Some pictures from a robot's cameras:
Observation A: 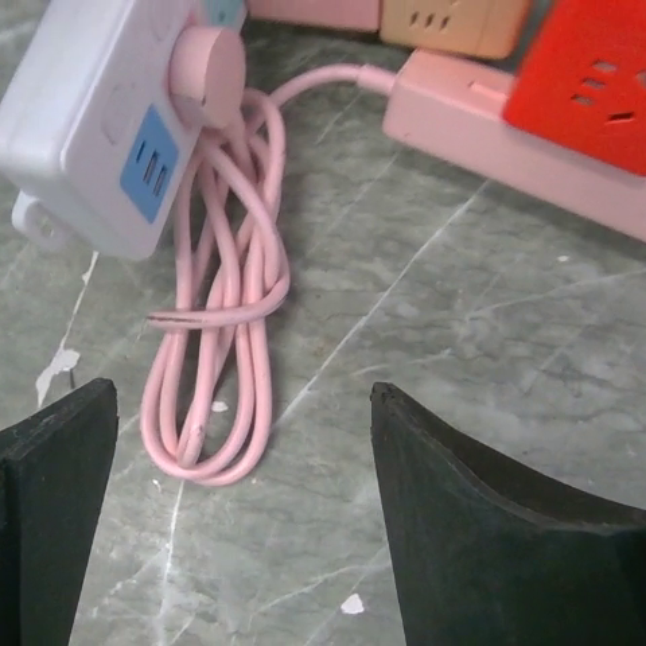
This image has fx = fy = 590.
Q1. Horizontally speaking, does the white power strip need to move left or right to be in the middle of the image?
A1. Right.

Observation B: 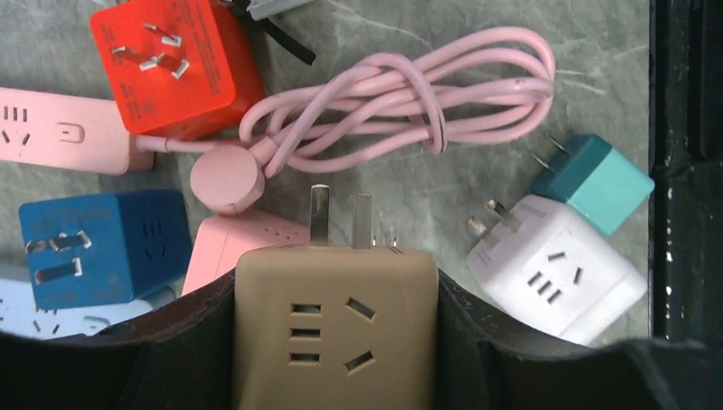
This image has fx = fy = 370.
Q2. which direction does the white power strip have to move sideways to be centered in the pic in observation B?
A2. Right.

